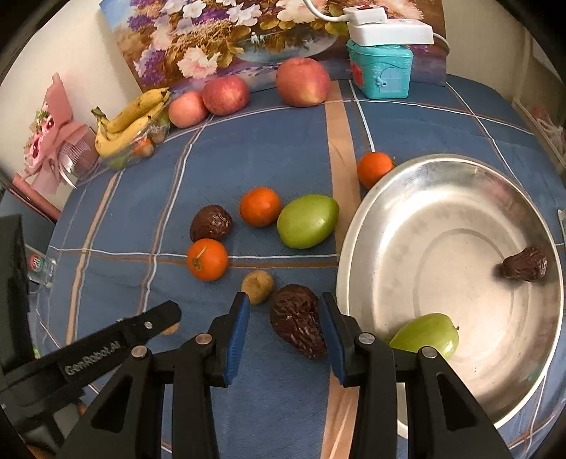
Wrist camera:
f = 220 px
**A laser rangefinder at the camera fires one pulse that strikes both the big wrinkled brown fruit @ (293,314) and the orange @ (260,204). Does the reflection off the big wrinkled brown fruit @ (293,314) come back earlier?**
yes

**Raising the minimum range of a depth filter until one of the big wrinkled brown fruit @ (293,314) or the orange @ (260,204) is dropped, which goes first?**
the big wrinkled brown fruit

